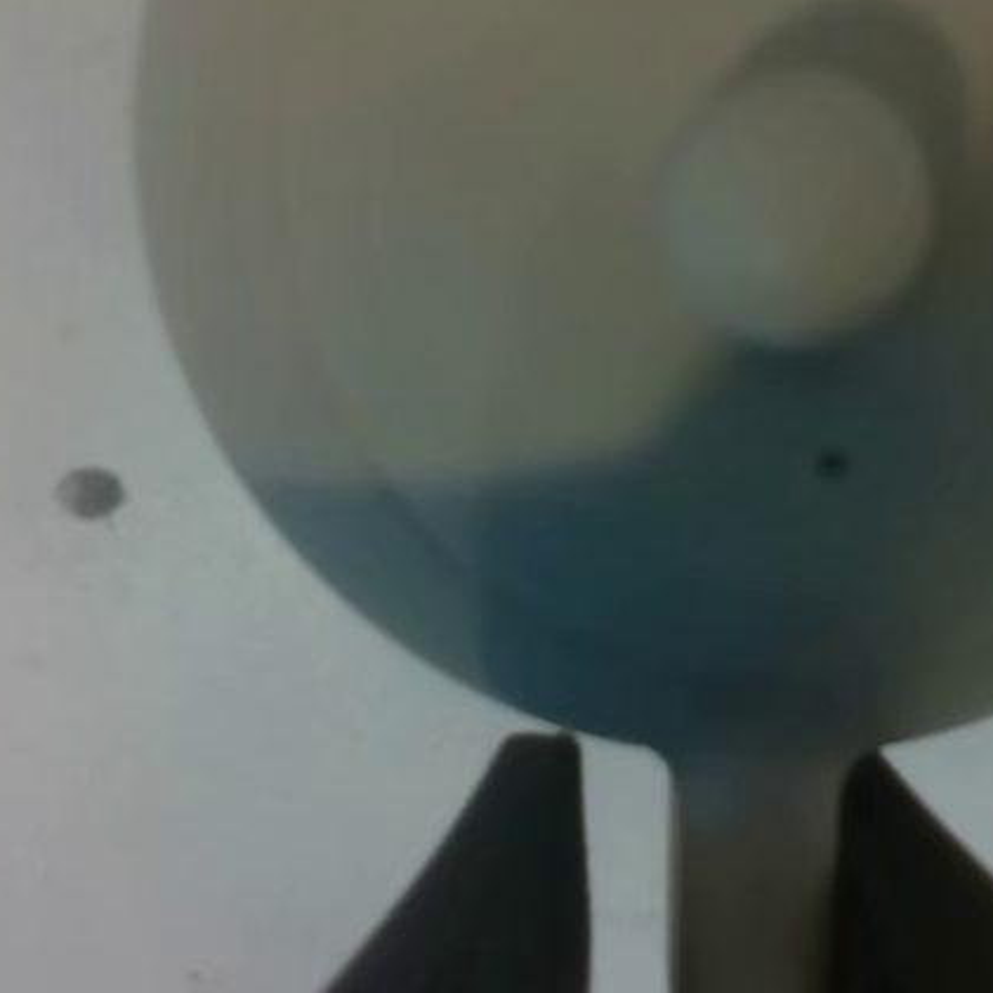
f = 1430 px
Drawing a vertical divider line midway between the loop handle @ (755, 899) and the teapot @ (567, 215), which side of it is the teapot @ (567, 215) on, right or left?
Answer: Left
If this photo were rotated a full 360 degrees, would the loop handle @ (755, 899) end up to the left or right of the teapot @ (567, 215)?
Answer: Right
